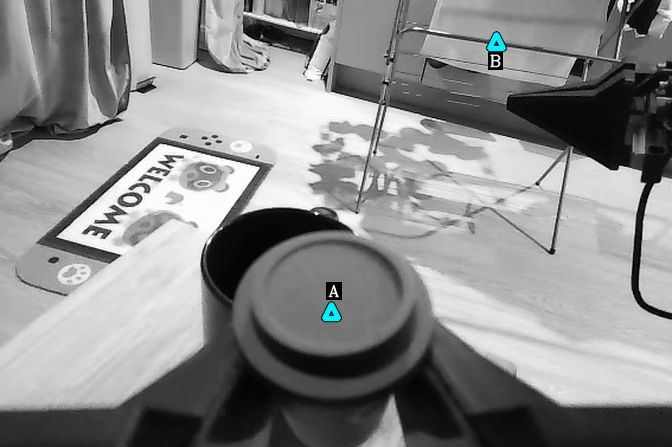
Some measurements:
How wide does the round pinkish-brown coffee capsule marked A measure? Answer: 3 cm
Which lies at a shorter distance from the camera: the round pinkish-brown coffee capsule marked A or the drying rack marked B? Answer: The round pinkish-brown coffee capsule
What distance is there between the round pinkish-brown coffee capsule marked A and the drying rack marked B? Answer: 163 cm
